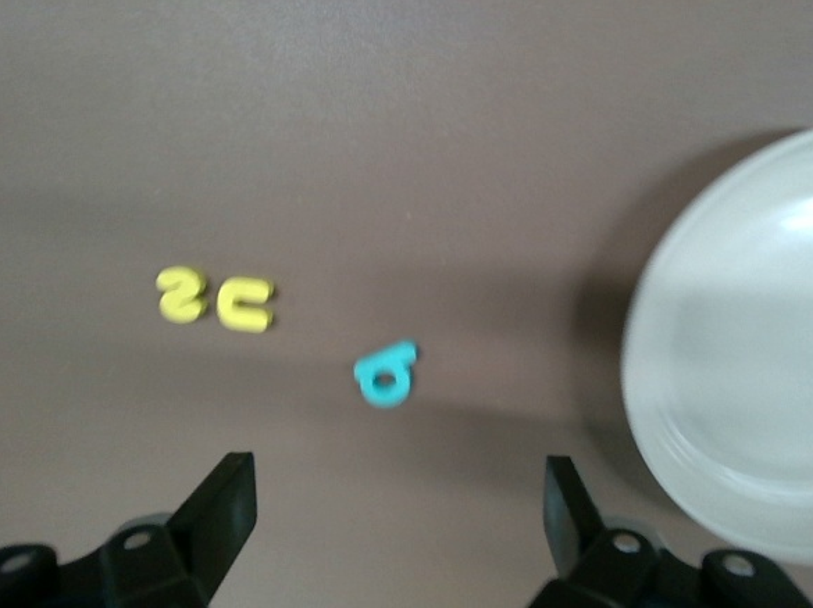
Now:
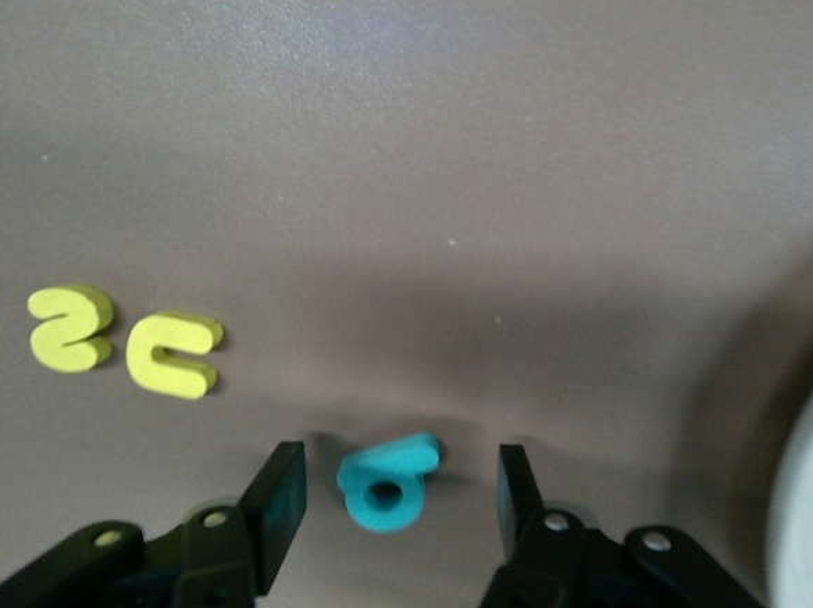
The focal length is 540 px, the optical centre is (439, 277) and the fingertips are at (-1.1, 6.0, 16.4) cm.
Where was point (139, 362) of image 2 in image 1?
[225, 311]
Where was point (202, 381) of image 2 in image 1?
[264, 320]
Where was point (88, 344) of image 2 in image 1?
[193, 304]
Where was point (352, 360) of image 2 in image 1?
[355, 298]
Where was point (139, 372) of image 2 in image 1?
[225, 318]
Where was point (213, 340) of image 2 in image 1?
[268, 293]
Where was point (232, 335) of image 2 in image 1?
[279, 289]
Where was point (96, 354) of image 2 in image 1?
[198, 309]
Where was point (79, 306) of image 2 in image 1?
[186, 279]
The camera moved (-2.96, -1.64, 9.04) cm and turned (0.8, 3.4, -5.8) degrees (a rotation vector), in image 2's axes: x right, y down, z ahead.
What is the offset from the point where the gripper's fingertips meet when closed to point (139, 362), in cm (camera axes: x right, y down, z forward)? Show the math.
In image 1: (225, 311)
Lens distortion: small
With the camera's turn undone = (225, 311) rotated by (-0.8, -3.4, 5.8) degrees = (184, 296)
Parallax in y = 296 - 362 = -66 px
Pixels from centre = 296 - 277 = 19 px
Depth = (focal length * move down - pixels from centre * move ahead) / parallax = (540 * (-1.64) - 19 * 9.04) / (-66) = (-885.6 - 171.76) / (-66) = -1057.36 / (-66) = 16.0 cm
Right of the camera ~ -9.0 cm
Down from the camera ~ 2.6 cm
From the fingertips = (right, down, depth) - fingertips = (-9.0, 2.6, 16.0) - (-1.1, 6.0, 16.4) = (-7.9, -3.4, -0.4) cm
Would closing now pinch that exact spot? no
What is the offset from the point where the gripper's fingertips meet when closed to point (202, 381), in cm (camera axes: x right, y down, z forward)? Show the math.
In image 1: (264, 320)
Lens distortion: small
With the camera's turn undone = (264, 320) rotated by (-0.8, -3.4, 5.8) degrees = (224, 309)
Parallax in y = 309 - 381 = -72 px
Pixels from centre = 309 - 277 = 32 px
Depth = (focal length * move down - pixels from centre * move ahead) / parallax = (540 * (-1.64) - 32 * 9.04) / (-72) = (-885.6 - 289.28) / (-72) = -1174.88 / (-72) = 16.3 cm
Right of the camera = (x - centre x) * depth / focal length = (202 - 439) * 16.3 / 540 = -7.2 cm
Down from the camera = (y - centre y) * depth / focal length = (381 - 277) * 16.3 / 540 = 3.1 cm
From the fingertips = (right, down, depth) - fingertips = (-7.2, 3.1, 16.3) - (-1.1, 6.0, 16.4) = (-6.1, -2.9, -0.1) cm
Would closing now pinch that exact spot? no
